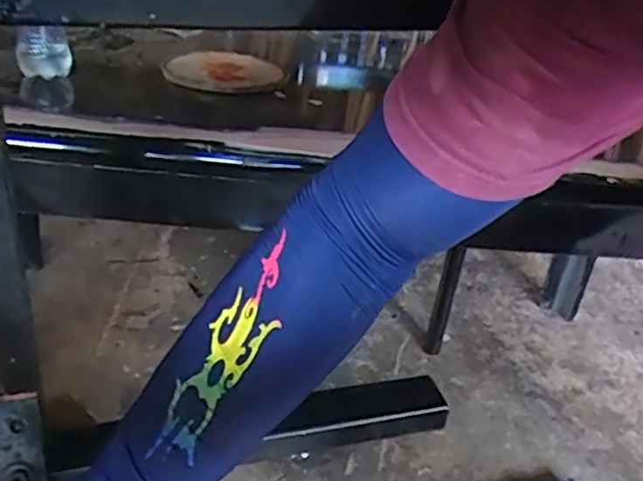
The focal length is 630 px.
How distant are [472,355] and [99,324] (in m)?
0.915

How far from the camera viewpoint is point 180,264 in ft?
5.670

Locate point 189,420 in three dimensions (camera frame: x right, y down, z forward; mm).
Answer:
(-70, 95, 331)

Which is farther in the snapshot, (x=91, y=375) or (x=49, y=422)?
(x=91, y=375)

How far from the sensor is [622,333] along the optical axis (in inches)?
66.63

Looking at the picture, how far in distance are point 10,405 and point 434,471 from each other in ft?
3.036

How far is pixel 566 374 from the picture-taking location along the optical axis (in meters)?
1.511

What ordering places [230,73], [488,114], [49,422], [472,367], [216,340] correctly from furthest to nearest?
[472,367]
[230,73]
[49,422]
[216,340]
[488,114]

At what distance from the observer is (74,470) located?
492 millimetres

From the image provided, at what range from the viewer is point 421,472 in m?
1.197

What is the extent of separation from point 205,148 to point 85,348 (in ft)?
3.314

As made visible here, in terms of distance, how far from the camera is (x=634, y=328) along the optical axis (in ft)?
5.622

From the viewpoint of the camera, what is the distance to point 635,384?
59.36 inches

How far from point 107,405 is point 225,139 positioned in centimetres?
93.4

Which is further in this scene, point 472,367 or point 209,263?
point 209,263

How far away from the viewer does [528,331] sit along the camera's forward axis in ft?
5.397

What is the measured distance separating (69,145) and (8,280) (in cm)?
22.3

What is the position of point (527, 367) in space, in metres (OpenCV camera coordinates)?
(0.492, 0.305, 1.509)

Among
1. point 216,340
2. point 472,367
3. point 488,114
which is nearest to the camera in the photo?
point 488,114

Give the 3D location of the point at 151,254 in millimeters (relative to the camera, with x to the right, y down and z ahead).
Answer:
(-471, 39, 1735)

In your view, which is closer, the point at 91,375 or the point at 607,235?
the point at 607,235

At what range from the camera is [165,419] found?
1.089 feet

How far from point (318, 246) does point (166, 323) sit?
124.2 cm
